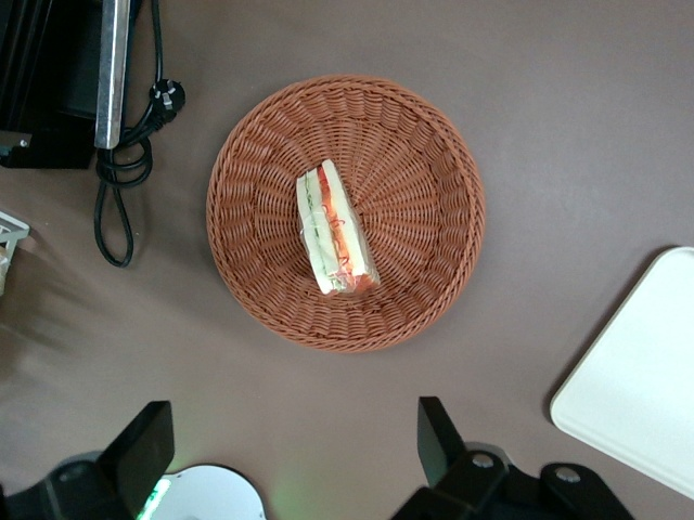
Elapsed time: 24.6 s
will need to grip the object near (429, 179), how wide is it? 290 millimeters
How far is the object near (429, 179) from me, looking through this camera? 465 millimeters
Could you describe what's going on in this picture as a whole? A wrapped sandwich lies in a round woven basket on a plain grey-brown surface, seen from above. A coiled black cable with a plug and some dark equipment are at the upper left, and a white, round-cornered object is partly visible on the right. Black gripper parts show along the bottom edge.
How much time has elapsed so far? 24.6 seconds
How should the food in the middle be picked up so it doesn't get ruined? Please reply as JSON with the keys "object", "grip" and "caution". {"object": "wrapped sandwich", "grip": "hold it gently by its two opposite sides", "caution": "avoid squeezing, since the soft bread could squash and the filling could shift"}
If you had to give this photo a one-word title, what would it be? Lunch
